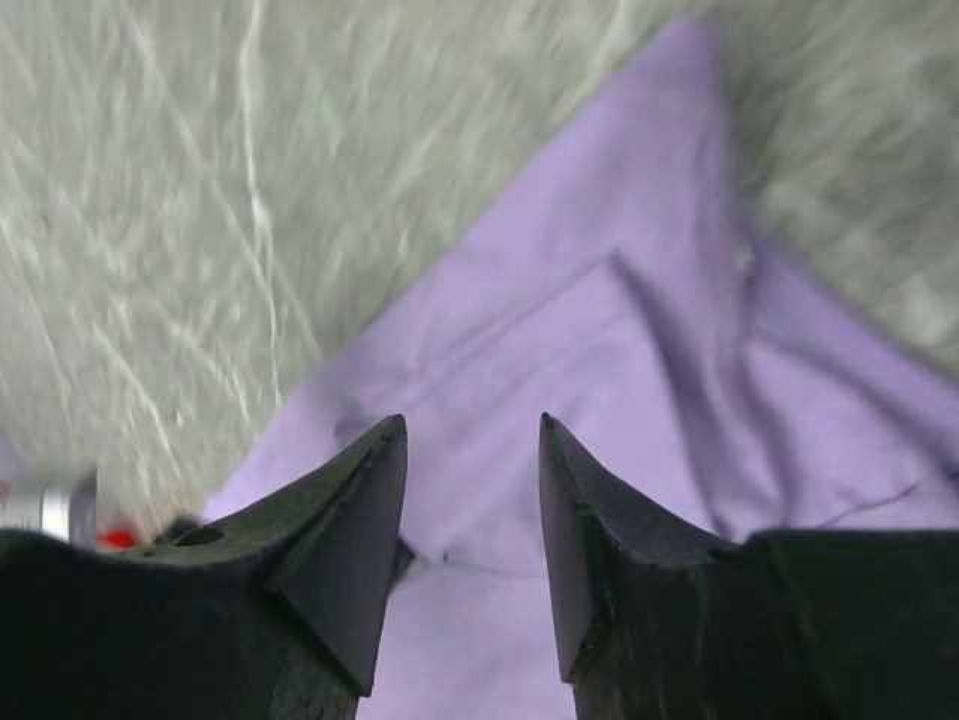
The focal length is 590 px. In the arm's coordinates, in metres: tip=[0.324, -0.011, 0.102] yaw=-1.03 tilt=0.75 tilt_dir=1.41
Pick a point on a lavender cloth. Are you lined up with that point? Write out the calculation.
Lavender cloth: at (621, 300)
Going straight down, the gripper lands at: (612, 333)
Gap right in the image ~ 0.001 m
Gap up in the image ~ 0.012 m
Image right, in the arm's axes = (cos(yaw), sin(yaw)) = (cos(-1.03), sin(-1.03)) = (0.515, -0.857)
Image up, in the arm's axes = (-sin(yaw), cos(yaw)) = (0.857, 0.515)
Move = gap right * image right + gap up * image up = 0.001 * (0.515, -0.857) + 0.012 * (0.857, 0.515) = (0.011, 0.005) m
New position = tip + move = (0.324, -0.011) + (0.011, 0.005) = (0.335, -0.006) m
Distance to move = sqrt(0.011**2 + 0.005**2) = 0.012 m
Lined up (within 0.02 m)? 0.012 < 0.02, so yes
